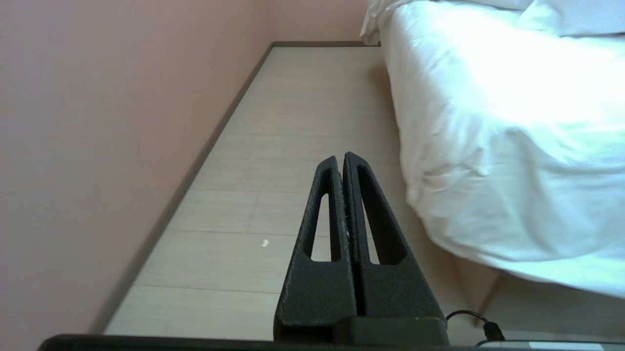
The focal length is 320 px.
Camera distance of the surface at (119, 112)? Roughly 30.9 in.
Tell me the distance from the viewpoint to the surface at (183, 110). Roughly 43.6 in.
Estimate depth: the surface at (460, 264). Roughly 31.8 in.
